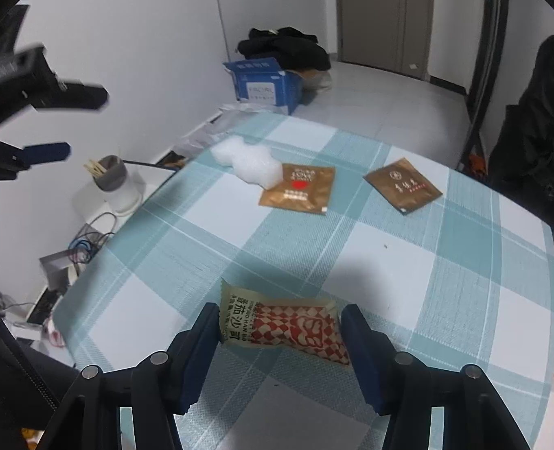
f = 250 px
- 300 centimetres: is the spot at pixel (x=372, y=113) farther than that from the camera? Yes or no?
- no
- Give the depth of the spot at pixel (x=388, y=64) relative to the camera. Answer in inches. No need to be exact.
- 71 inches
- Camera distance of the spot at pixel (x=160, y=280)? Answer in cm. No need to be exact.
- 19 centimetres
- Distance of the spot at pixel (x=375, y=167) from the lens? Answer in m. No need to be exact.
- 0.25 metres
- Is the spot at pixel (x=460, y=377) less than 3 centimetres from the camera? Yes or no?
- no
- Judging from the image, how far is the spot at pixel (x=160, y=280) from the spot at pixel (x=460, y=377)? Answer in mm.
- 208 millimetres
